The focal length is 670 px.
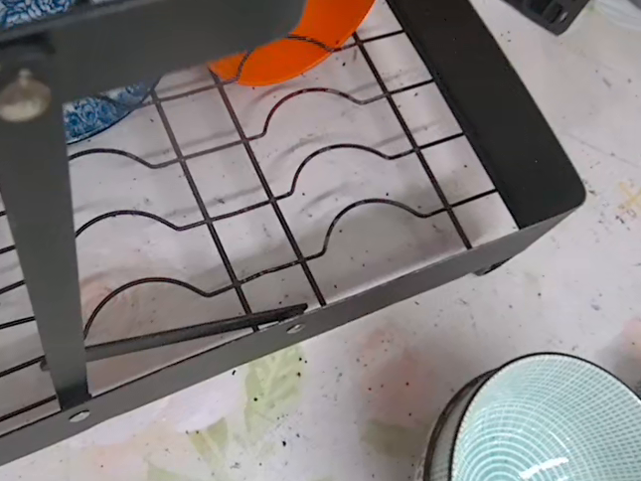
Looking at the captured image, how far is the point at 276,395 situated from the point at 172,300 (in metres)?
0.069

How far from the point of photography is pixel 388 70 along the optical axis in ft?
1.361

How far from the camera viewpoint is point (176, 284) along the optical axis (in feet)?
1.101

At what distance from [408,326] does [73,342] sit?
0.218 metres

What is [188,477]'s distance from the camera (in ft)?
0.998

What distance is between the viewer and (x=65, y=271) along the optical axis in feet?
0.473

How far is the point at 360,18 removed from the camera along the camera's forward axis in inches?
15.28

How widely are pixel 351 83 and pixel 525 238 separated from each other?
13.5cm

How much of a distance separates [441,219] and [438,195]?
0.51 inches

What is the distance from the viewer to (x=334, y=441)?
1.091 ft

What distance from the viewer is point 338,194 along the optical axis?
1.264ft

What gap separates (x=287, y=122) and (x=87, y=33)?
299 mm

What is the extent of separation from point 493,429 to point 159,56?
0.260m

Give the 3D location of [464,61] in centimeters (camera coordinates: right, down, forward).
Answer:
(7.4, -9.1, 38.5)

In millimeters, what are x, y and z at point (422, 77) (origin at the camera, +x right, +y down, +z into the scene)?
(57, -91, 418)

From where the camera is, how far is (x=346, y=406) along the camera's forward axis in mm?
341

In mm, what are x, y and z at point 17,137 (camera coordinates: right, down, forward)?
(-47, -15, 97)

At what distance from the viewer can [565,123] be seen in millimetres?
457
